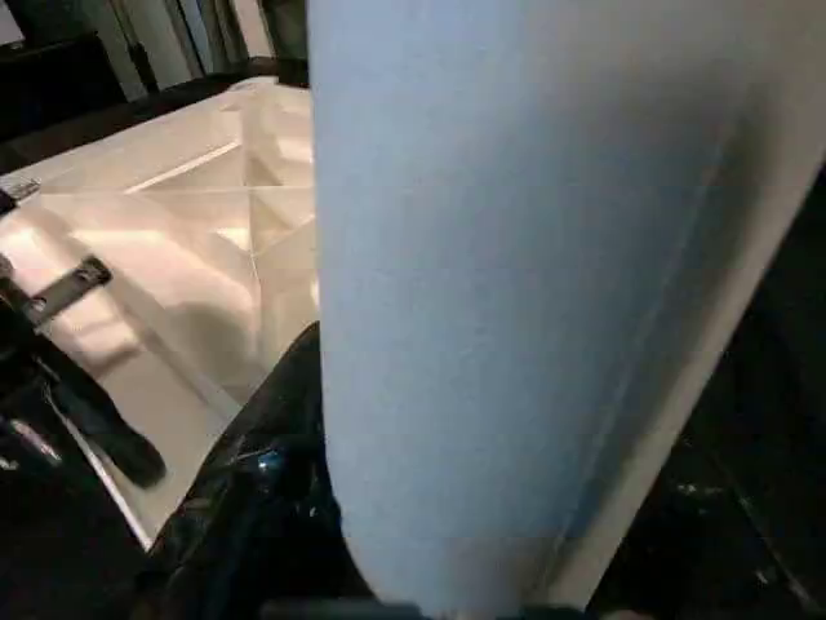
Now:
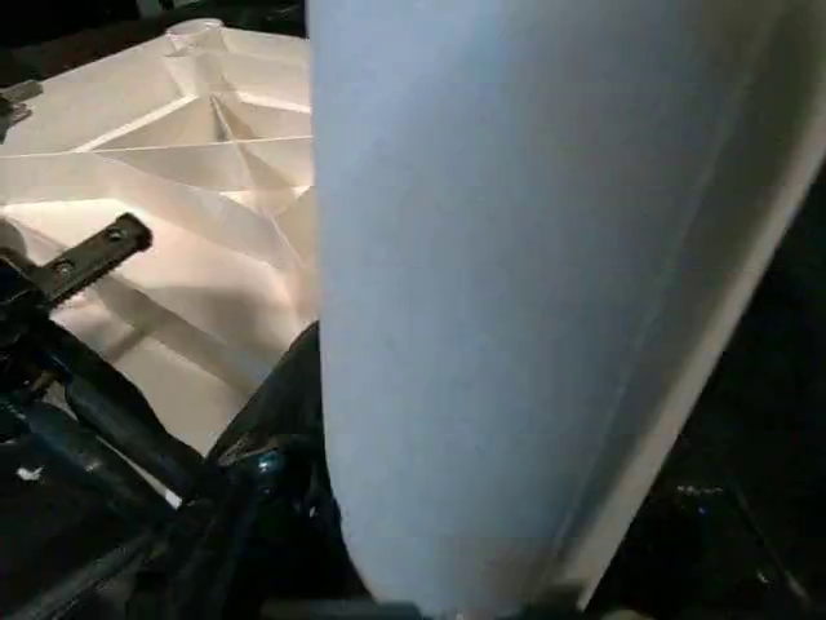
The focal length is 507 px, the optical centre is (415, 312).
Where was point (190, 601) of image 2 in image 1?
on the gripper
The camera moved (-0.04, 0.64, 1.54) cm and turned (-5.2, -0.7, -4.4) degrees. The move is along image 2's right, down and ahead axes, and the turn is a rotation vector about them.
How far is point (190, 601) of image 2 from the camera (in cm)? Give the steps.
Match in image 1: it moves with the camera, so can't triangulate
Depth by eye: about 5.4 cm
